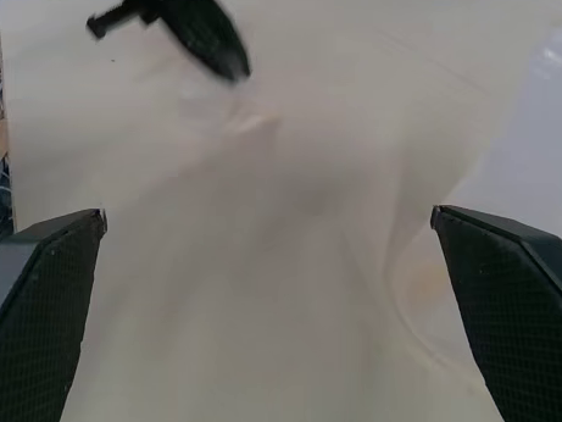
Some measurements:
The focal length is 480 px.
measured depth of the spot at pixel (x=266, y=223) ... 11 inches
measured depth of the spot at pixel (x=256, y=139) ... 14 inches
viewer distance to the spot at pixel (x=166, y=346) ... 9 inches
